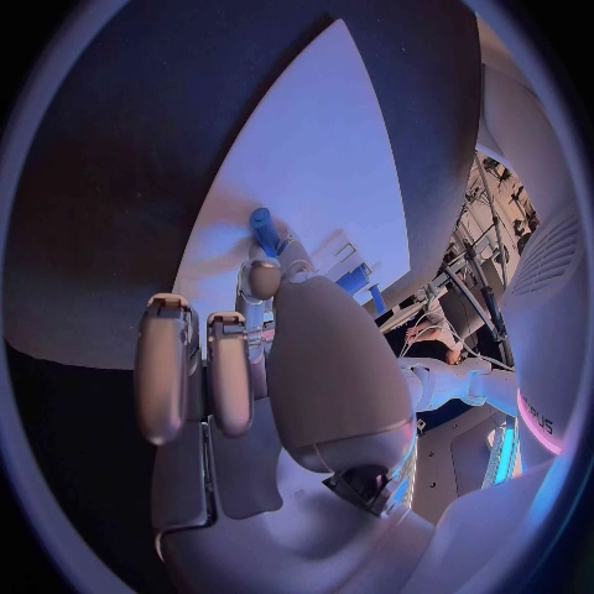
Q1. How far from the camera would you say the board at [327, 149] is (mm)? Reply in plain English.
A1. The distance from the camera to the board at [327, 149] is 84mm.

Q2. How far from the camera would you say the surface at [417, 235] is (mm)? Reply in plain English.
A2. The distance from the camera to the surface at [417, 235] is 211mm.

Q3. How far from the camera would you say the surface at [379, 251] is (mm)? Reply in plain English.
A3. The distance from the camera to the surface at [379, 251] is 201mm.

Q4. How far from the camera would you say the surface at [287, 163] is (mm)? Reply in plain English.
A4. The distance from the camera to the surface at [287, 163] is 85mm.

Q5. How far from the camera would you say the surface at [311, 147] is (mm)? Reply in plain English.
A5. The distance from the camera to the surface at [311, 147] is 81mm.

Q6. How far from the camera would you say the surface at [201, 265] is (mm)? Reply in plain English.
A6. The distance from the camera to the surface at [201, 265] is 118mm.

